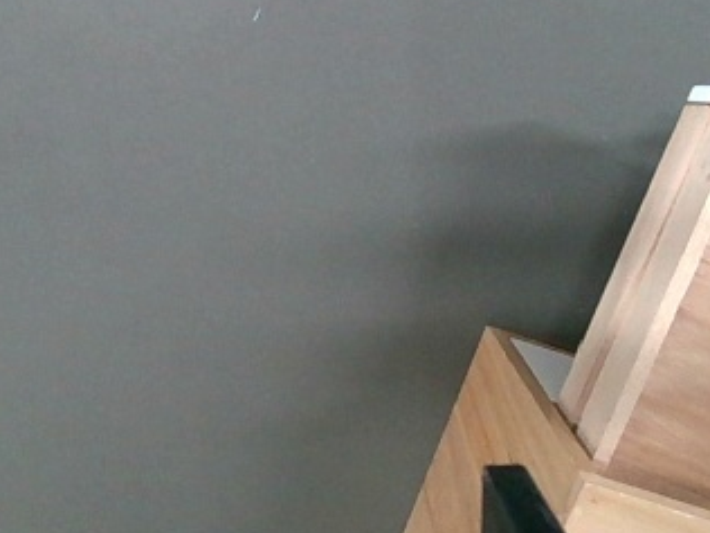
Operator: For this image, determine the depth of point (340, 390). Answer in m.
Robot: 0.607 meters, roughly.
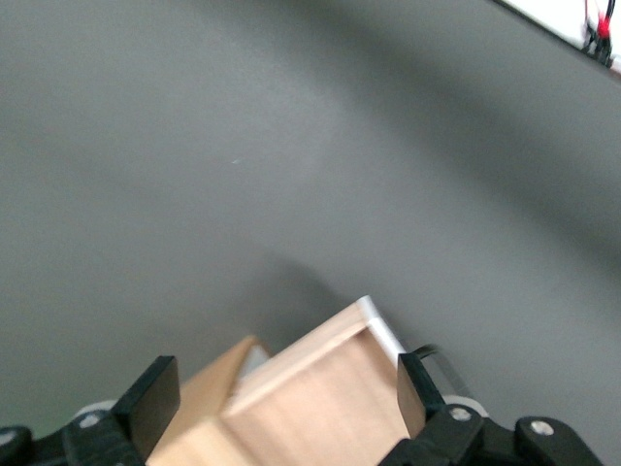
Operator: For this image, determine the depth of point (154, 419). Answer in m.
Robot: 0.129 meters, roughly.
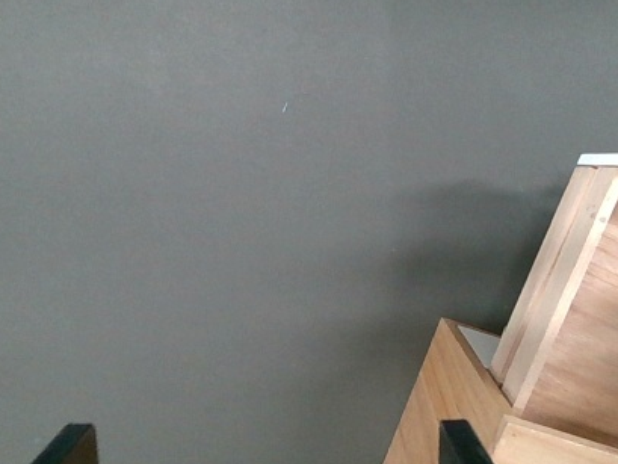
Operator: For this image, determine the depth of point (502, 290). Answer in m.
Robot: 0.576 meters, roughly.
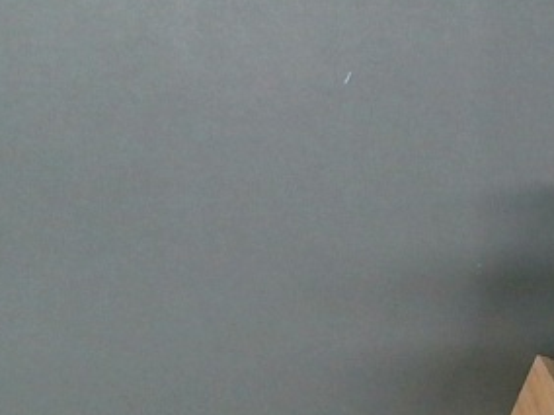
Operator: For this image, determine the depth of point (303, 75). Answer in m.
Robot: 0.553 meters, roughly.
